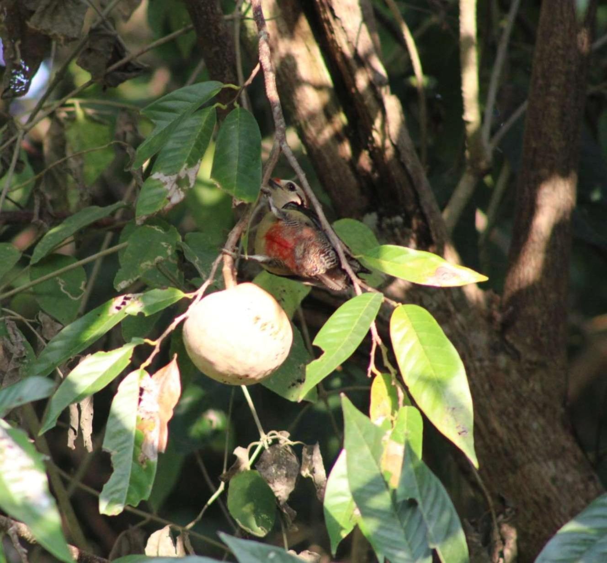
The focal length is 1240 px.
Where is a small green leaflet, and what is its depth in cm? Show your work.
Pixel: (433, 374)
Edges: (402, 305), (477, 466)
Apparent size = sqrt((477 - 402)^2 + (466 - 305)^2) = 178 px
True size: about 13.8 cm
Depth = focal length * true size / apparent size = 1240 * 13.8 / 178 = 96.1 cm
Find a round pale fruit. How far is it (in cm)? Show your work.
Pixel: (238, 335)
Edges: (183, 340), (291, 330)
Apparent size = sqrt((291 - 183)^2 + (340 - 330)^2) = 108 px
True size: about 8.6 cm
Depth = focal length * true size / apparent size = 1240 * 8.6 / 108 = 98.7 cm
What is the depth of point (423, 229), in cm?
147.3
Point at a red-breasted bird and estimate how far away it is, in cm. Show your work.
Pixel: (297, 240)
Edges: (262, 189), (334, 290)
Apparent size = sqrt((334 - 262)^2 + (290 - 189)^2) = 124 px
True size: about 11.3 cm
Depth = focal length * true size / apparent size = 1240 * 11.3 / 124 = 113.0 cm
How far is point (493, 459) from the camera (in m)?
1.422
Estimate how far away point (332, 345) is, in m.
0.944
